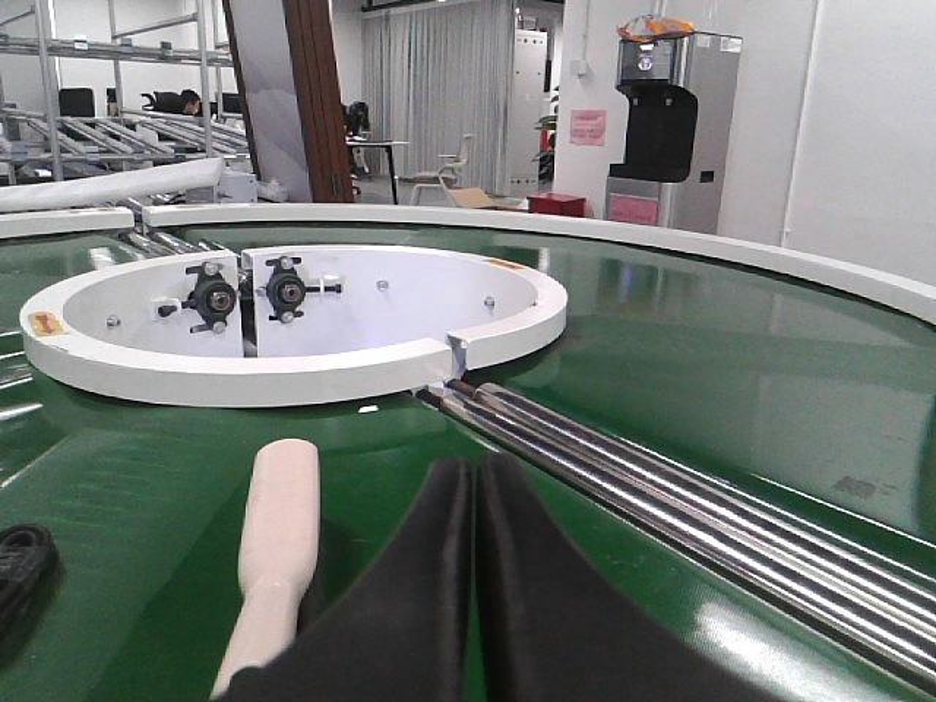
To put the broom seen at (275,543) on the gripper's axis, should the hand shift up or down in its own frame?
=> down
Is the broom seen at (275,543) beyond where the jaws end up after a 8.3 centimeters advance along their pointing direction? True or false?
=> true
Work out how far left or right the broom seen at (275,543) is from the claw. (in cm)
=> 9.1 centimeters left
